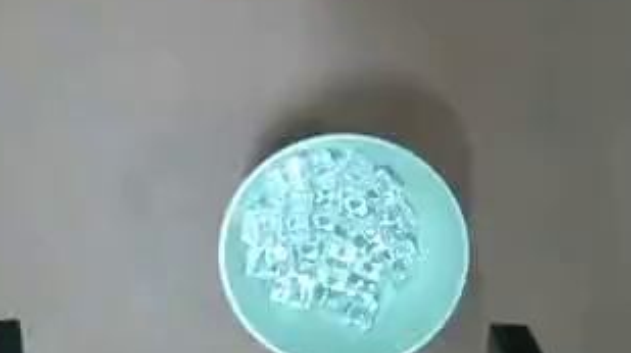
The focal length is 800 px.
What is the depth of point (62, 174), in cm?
47.9
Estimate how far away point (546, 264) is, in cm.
48.1
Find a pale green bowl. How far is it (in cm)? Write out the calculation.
Position in the image: (301, 337)
Edge pixels: (219, 254), (468, 254)
Span in the image = 468 - 219 = 249 px
True span ~ 13.5 cm
Distance = focal length * true span / span in the image = 800 * 13.5 / 249 = 43.4 cm
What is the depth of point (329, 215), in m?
0.466
